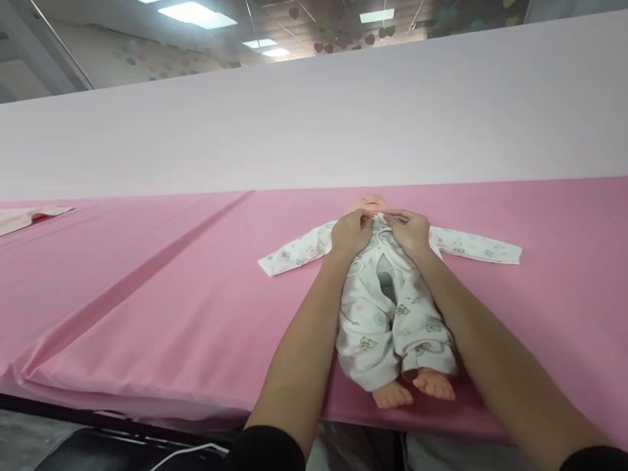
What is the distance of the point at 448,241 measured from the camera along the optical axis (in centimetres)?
43.7

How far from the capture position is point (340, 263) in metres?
0.356

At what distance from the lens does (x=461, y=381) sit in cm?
24.7

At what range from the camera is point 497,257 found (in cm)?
41.9

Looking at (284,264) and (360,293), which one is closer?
(360,293)

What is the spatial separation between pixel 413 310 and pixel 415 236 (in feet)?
0.468

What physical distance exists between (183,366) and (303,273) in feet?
0.795

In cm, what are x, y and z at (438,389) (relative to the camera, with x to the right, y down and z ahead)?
(11.9, 19.2, 22.2)

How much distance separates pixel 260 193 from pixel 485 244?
777mm

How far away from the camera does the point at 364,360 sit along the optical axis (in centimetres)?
26.8

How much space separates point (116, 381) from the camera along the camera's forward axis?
35.3cm

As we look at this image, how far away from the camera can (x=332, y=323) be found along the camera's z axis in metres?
0.306

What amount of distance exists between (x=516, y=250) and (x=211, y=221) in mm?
751

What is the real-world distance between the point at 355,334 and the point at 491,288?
27.8cm

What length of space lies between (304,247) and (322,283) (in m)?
0.166

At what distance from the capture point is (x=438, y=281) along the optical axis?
0.316 metres

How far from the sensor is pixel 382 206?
497 mm

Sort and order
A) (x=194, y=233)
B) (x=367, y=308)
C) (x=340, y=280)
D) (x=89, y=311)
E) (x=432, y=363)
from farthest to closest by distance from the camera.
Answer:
(x=194, y=233), (x=89, y=311), (x=340, y=280), (x=367, y=308), (x=432, y=363)

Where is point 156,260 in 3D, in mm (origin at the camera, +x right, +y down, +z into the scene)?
(-352, 75, 577)

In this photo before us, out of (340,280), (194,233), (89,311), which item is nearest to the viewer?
(340,280)

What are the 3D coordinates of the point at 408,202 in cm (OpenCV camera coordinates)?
(30.1, -13.7, 72.5)

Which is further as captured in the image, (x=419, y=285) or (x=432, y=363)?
(x=419, y=285)

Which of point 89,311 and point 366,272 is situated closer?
point 366,272
